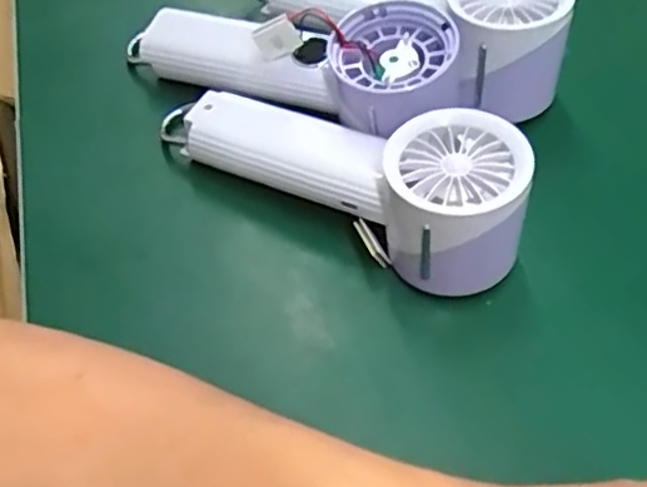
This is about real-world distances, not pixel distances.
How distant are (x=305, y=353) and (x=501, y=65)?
0.559 feet

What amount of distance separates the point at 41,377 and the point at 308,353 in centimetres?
12.6

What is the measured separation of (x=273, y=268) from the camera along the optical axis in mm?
357

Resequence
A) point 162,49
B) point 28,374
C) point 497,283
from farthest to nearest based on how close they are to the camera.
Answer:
point 162,49
point 497,283
point 28,374

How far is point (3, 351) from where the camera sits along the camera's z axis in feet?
0.84

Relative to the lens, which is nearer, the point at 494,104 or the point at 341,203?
the point at 341,203

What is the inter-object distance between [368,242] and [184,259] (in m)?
0.10

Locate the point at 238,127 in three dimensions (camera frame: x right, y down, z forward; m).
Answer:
(-0.043, -0.058, 0.363)

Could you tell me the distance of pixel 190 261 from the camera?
359 mm

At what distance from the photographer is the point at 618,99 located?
1.333ft

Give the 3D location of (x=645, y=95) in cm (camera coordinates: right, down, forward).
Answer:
(18.5, -8.5, 41.2)

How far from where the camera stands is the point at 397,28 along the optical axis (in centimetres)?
36.1

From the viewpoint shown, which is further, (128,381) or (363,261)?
(363,261)

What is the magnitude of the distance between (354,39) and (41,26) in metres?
0.26

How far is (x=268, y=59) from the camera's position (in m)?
0.37

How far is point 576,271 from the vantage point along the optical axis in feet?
1.14

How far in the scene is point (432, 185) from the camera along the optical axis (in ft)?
0.99

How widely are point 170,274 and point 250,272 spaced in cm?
3.9

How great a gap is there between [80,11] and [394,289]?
1.095 ft

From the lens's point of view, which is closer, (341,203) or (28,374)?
(28,374)

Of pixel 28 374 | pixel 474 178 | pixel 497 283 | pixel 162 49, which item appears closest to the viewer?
pixel 28 374

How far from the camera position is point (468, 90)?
374mm

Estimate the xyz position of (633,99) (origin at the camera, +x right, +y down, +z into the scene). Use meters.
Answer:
(0.177, -0.082, 0.409)
